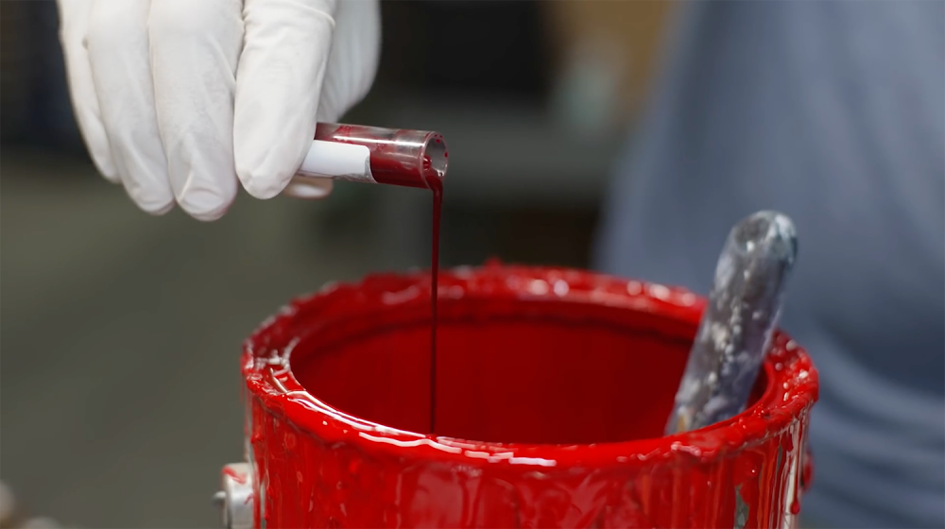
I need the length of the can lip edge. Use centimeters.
16.8
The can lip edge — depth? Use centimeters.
37.4
